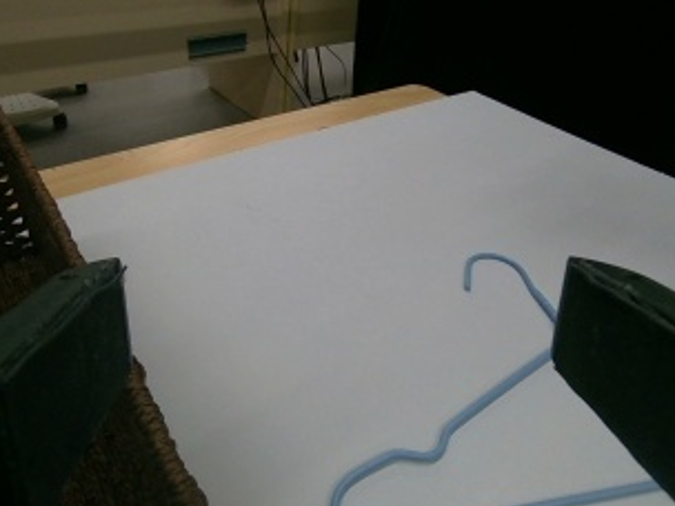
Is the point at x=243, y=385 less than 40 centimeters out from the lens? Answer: Yep
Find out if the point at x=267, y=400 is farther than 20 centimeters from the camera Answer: Yep
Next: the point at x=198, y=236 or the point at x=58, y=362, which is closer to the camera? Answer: The point at x=58, y=362
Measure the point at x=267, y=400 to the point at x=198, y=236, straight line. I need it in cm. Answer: 16.3 centimeters
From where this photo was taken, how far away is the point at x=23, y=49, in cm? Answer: 112.0 centimeters
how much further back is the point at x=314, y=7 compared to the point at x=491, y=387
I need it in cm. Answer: 124.3 centimeters
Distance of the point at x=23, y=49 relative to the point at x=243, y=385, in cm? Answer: 125.7 centimeters
